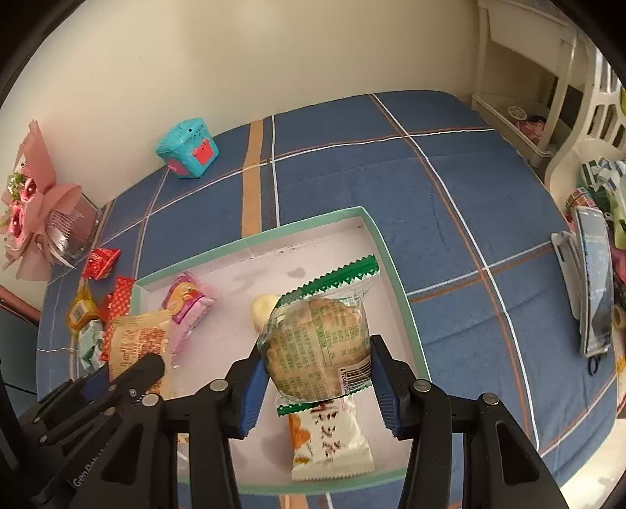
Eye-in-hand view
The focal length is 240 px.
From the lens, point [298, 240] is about 24.3 cm away.
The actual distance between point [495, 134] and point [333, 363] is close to 44.9 cm.
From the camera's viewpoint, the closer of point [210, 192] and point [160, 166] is point [210, 192].
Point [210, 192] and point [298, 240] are 18.0 cm apart.
